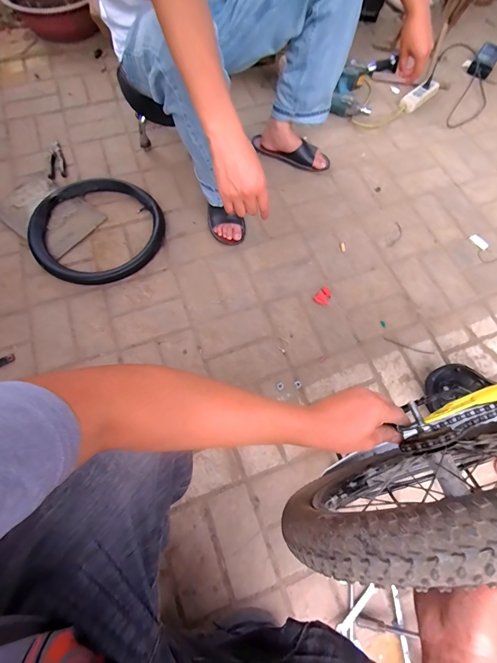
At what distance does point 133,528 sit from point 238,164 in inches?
20.13

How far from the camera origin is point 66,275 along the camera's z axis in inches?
33.34

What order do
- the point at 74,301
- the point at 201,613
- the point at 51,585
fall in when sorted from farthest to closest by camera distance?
the point at 74,301
the point at 201,613
the point at 51,585

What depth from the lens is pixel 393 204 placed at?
970 mm

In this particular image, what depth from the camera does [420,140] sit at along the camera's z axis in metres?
1.086

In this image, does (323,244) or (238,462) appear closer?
(238,462)

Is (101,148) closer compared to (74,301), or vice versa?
(74,301)

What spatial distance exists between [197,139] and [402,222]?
2.178 ft

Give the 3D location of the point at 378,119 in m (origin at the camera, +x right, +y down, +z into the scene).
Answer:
(0.494, -0.803, 1.139)

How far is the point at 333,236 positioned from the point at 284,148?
35.8 cm

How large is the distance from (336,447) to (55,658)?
0.295m

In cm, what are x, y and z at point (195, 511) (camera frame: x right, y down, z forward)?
(-11.2, 38.4, 64.2)

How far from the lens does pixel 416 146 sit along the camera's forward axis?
1078 mm

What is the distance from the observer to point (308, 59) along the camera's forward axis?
801 millimetres

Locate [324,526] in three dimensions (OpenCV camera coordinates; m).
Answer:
(0.063, 0.162, 0.250)

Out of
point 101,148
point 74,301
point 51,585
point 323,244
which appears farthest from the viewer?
point 101,148

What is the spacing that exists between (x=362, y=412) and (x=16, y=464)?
310 millimetres

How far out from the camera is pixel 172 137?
105.3 centimetres

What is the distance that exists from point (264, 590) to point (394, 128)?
57.74 inches

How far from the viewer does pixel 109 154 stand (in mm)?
1077

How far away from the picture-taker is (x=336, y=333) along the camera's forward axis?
80.2cm

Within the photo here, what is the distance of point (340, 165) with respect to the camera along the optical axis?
103.3 cm

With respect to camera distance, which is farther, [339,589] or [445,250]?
[445,250]
